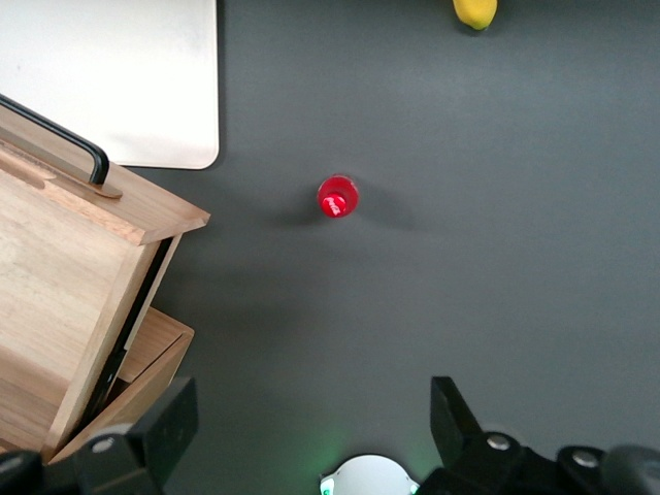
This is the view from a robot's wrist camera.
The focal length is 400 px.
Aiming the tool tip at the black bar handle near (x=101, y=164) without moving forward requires 20.6cm to the left and 10.2cm up.
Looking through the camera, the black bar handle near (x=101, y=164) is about 36.2cm away.
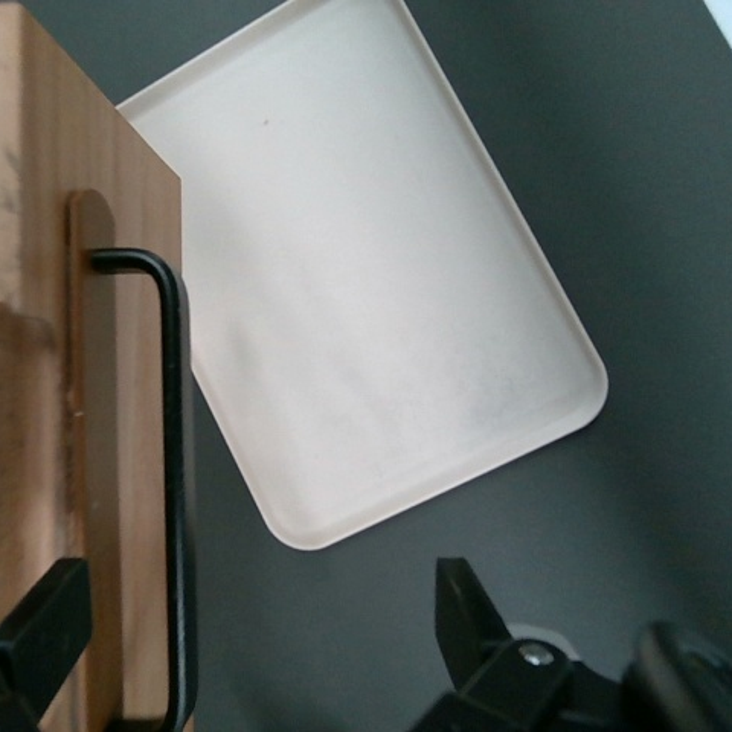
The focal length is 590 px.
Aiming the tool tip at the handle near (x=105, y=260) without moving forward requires 4.9cm to the left and 8.2cm up.
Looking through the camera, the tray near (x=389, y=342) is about 44.1cm away.
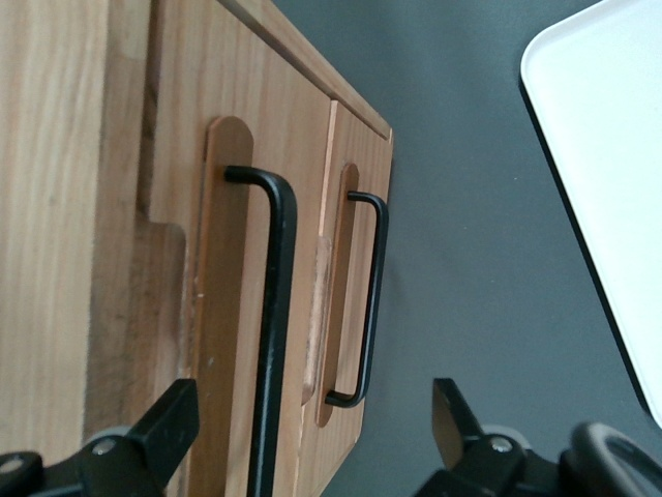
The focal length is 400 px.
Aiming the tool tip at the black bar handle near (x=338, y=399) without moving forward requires 1.1cm to the right and 8.6cm down.
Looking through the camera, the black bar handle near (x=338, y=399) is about 31.5cm away.
